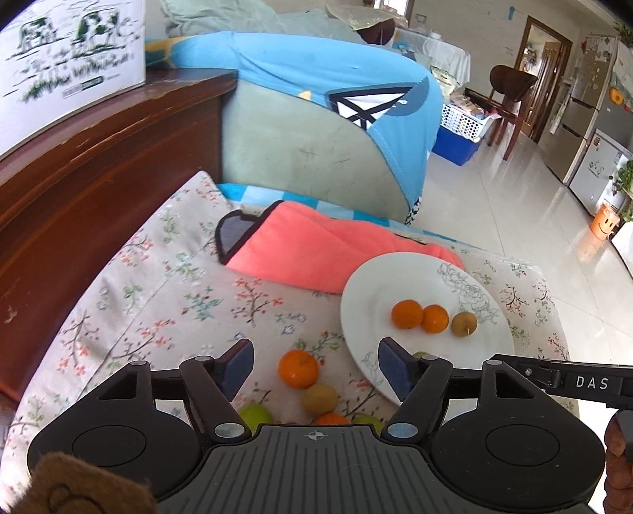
Query: Give me the range from the camera to the point at (521, 114). Round it.
Result: 168 cm
Query: From the camera's viewpoint, is the point at (332, 257) closer in than the point at (474, 54)? Return a boolean.
Result: true
Query: For the log: distance between the point at (470, 310) and the point at (76, 318)? Round it.
Result: 42 cm
